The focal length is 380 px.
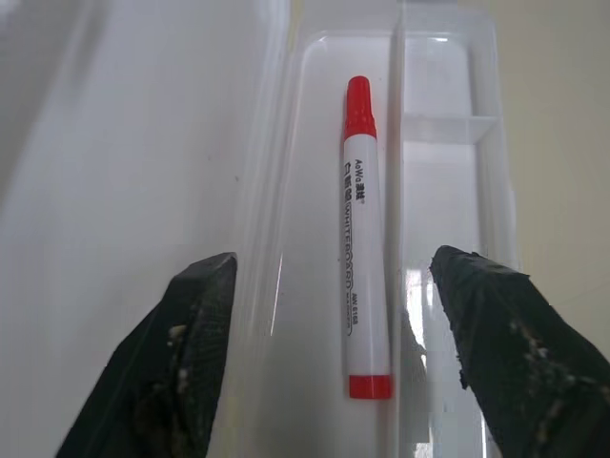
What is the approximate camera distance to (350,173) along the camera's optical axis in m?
0.157

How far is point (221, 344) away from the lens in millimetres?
84

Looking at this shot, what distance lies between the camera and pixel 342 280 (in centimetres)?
14.7

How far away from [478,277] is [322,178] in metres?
0.096

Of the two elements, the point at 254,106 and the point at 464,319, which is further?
the point at 254,106

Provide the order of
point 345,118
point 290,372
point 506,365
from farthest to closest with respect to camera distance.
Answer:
point 345,118 > point 290,372 > point 506,365

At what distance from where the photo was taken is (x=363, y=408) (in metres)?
0.131

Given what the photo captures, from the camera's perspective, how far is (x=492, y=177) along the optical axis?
0.161 meters

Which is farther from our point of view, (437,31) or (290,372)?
(437,31)

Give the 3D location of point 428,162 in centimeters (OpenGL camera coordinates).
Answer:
(5.3, 3.0, -16.3)

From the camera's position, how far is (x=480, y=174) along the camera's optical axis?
161mm

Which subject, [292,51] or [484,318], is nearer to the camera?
[484,318]

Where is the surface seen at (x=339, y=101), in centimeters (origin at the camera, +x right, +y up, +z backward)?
(1.6, 6.1, -17.9)

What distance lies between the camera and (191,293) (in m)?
0.075

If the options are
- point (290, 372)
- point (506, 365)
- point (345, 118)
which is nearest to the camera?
point (506, 365)

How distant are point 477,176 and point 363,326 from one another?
0.267 ft

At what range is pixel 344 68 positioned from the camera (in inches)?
7.30

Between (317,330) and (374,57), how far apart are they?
13.4cm

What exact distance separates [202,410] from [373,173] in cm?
11.3

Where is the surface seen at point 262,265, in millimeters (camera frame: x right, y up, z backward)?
(-17, -14, -152)

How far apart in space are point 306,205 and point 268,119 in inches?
1.88

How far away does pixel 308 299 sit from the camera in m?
0.146

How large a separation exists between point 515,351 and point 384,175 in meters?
0.107
